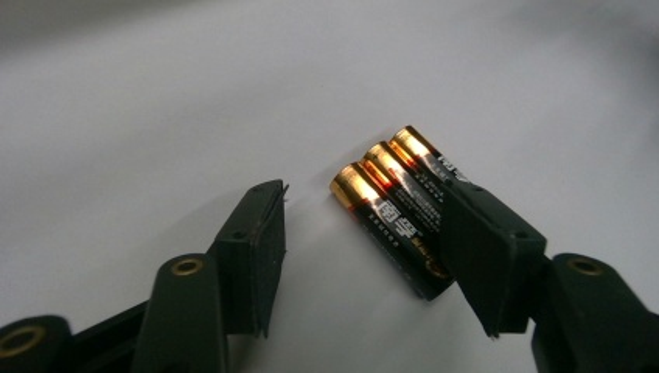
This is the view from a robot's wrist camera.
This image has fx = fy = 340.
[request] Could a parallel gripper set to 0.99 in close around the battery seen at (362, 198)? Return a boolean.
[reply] True
